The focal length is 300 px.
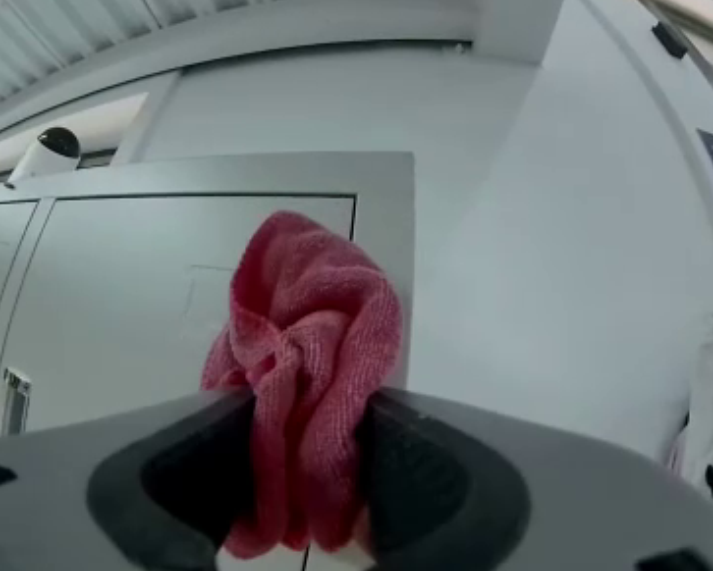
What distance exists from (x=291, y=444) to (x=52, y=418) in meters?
0.174

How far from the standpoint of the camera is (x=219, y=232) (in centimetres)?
15.1

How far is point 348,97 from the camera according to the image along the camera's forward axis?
75.6 cm

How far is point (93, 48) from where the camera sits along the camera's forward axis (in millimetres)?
786

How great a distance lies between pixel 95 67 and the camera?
777mm

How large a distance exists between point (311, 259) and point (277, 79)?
3.180 ft

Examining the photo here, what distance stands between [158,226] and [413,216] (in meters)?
0.151

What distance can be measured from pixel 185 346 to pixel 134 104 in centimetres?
127.6

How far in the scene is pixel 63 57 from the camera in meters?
0.783

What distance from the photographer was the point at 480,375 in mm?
550

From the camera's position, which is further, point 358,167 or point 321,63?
point 321,63

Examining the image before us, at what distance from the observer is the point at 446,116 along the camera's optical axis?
714 millimetres

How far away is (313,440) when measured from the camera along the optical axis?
95 mm

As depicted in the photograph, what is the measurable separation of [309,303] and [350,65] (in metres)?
0.973

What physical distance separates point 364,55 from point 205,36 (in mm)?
578

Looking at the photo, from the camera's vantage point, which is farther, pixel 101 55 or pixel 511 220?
pixel 101 55

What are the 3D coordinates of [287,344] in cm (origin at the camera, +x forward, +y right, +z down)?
(10.2, -2.4, 2.1)

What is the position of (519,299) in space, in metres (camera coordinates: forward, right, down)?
(0.580, 0.329, 0.033)

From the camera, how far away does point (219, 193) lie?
0.159 m

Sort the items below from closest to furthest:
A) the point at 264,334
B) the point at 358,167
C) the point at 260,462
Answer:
1. the point at 260,462
2. the point at 264,334
3. the point at 358,167

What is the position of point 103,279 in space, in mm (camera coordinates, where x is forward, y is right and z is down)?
(149, -160, 1)

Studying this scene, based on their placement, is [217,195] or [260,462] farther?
[217,195]

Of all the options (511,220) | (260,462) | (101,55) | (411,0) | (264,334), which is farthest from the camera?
(101,55)
